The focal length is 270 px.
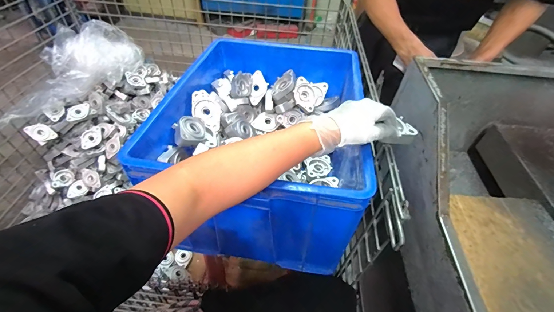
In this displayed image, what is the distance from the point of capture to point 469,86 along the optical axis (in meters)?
0.598

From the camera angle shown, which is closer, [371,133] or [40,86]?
[371,133]

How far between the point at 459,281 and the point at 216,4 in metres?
1.246

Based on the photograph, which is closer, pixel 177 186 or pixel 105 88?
pixel 177 186

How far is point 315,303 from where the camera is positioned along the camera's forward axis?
0.543 metres

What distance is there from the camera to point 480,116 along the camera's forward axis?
2.156 feet

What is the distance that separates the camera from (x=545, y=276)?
14.86 inches

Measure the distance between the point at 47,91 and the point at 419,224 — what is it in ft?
4.263

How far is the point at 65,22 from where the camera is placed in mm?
1183

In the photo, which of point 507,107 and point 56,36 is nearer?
point 507,107

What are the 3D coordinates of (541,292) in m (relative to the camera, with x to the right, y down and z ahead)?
(0.357, 0.183, 0.363)

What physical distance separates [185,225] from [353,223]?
0.275 metres

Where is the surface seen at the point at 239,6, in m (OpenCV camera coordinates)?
(-0.162, -0.643, 1.157)

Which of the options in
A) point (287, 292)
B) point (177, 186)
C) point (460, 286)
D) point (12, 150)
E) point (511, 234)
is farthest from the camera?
point (12, 150)

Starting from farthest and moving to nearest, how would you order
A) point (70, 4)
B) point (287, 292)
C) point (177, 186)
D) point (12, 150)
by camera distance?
point (70, 4) > point (12, 150) > point (287, 292) > point (177, 186)

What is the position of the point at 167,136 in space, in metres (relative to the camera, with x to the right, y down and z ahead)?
(-0.228, -0.041, 0.564)

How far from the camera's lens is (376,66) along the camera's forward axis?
3.461 feet

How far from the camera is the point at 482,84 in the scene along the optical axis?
592 mm

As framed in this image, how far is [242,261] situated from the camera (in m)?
1.082

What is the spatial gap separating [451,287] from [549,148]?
0.458 metres

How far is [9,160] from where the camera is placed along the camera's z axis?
3.369 feet

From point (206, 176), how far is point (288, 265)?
362mm

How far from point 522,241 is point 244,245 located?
0.487m
